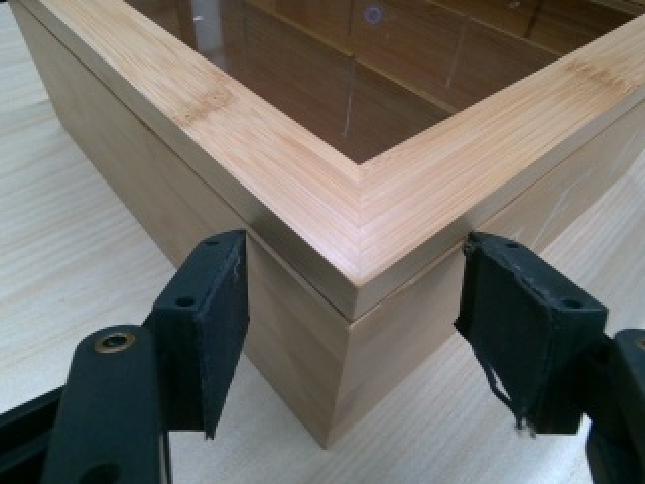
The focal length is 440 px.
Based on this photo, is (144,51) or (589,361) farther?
(144,51)

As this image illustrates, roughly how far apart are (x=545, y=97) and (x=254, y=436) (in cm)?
13.5

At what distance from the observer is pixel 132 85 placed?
0.357ft

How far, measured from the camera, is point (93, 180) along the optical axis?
220mm

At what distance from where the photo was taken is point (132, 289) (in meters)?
0.178

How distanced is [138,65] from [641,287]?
0.730 ft

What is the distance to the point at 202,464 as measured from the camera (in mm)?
136

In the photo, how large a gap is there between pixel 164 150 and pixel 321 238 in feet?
0.197

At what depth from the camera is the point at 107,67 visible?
121 mm

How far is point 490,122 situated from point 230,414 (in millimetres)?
121

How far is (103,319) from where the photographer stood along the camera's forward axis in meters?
0.168

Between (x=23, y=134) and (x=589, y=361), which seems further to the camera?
(x=23, y=134)

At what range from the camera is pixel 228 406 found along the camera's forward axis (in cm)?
14.9

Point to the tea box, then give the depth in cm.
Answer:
(365, 232), 8.0 cm

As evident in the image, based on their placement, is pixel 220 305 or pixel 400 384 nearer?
pixel 220 305

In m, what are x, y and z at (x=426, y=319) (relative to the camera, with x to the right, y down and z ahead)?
(0.028, 0.021, 0.117)

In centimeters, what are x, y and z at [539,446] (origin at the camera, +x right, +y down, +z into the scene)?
(7.3, 6.9, 14.7)

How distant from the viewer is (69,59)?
16.3cm
